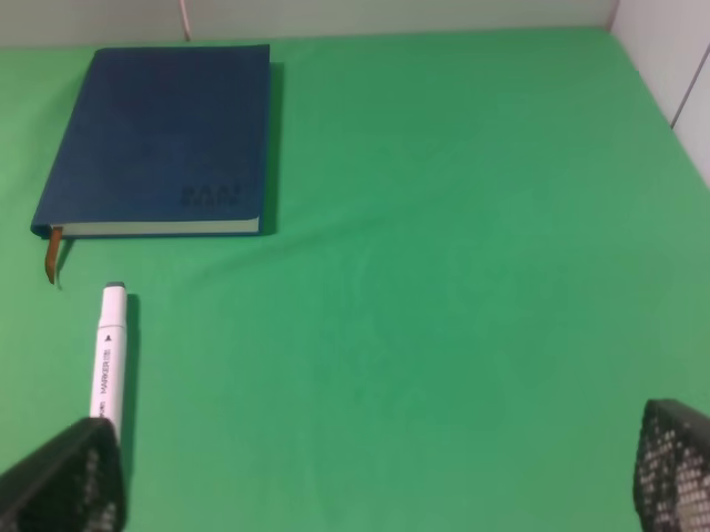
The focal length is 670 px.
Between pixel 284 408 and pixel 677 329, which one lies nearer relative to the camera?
pixel 284 408

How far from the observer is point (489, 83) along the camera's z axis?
0.611m

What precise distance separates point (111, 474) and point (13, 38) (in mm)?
641

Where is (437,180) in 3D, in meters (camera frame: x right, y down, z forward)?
(0.063, -0.068, 0.527)

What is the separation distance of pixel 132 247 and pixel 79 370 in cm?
10.0

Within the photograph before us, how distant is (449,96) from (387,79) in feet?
0.196

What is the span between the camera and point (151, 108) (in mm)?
552

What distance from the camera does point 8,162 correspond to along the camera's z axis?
1.740 feet

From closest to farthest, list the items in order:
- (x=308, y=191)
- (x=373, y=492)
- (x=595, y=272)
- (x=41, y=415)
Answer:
(x=373, y=492), (x=41, y=415), (x=595, y=272), (x=308, y=191)

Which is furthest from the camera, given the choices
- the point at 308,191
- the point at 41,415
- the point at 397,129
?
the point at 397,129

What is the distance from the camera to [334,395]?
0.404 m

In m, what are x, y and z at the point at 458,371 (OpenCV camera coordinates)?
(0.062, 0.065, 0.415)

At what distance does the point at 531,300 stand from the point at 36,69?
0.478m

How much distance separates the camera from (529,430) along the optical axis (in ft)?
1.282

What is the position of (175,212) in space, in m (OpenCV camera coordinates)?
(-0.128, -0.038, 0.476)

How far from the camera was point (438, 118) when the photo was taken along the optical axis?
0.578 meters

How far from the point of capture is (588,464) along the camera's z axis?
1.241 feet

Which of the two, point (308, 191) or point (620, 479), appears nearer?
point (620, 479)

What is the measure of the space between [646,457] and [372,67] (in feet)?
1.830

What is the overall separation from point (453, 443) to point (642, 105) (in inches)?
14.61

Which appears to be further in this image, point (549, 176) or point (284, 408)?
point (549, 176)

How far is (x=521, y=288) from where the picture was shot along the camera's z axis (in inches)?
18.04

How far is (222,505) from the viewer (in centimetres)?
36.0
